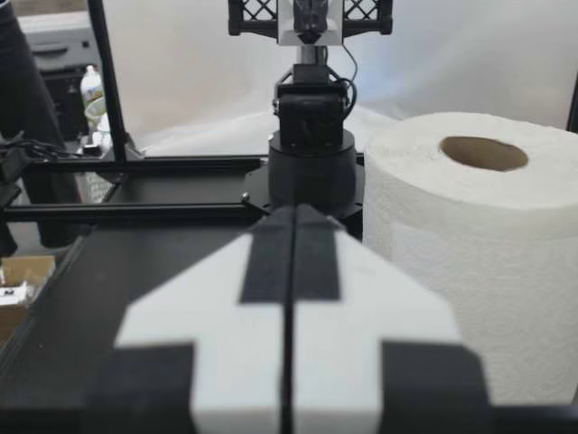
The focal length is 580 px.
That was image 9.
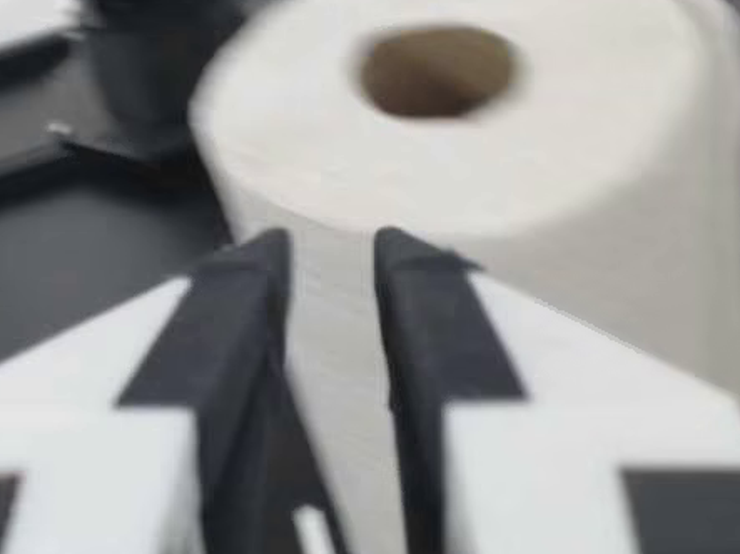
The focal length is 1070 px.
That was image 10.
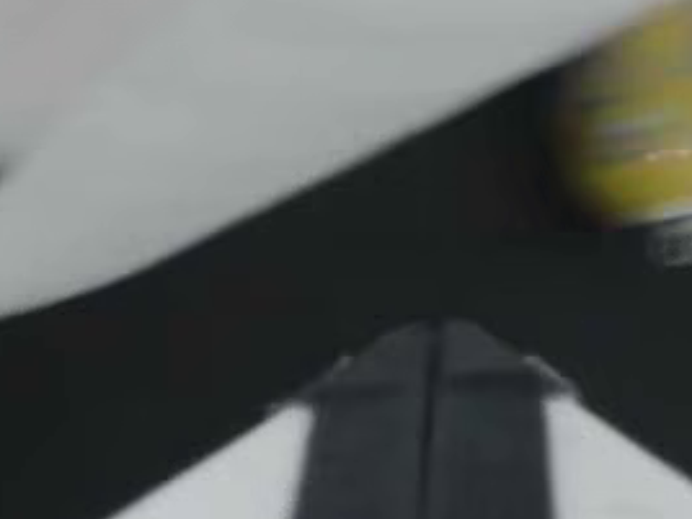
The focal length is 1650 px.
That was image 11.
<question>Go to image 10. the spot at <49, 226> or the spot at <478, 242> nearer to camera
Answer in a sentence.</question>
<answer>When the spot at <49, 226> and the spot at <478, 242> are compared by distance to the camera, the closer is the spot at <478, 242>.</answer>
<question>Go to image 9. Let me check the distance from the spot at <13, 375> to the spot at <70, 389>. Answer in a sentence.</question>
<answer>Measured point to point, the spot at <13, 375> and the spot at <70, 389> are 6.4 cm apart.</answer>
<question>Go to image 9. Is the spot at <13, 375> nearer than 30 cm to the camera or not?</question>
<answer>No</answer>
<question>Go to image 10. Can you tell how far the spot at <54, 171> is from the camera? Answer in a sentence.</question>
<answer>Along the camera's viewing axis, the spot at <54, 171> is 77.7 cm out.</answer>
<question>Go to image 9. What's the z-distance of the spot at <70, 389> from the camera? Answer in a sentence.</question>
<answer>The camera is separated from the spot at <70, 389> by 52.3 cm.</answer>
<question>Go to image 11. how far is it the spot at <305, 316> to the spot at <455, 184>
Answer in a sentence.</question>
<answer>Measured in 3D, the distance from the spot at <305, 316> to the spot at <455, 184> is 6.1 cm.</answer>
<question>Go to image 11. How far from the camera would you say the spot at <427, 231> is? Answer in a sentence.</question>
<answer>The camera sees the spot at <427, 231> at a depth of 46.8 cm.</answer>
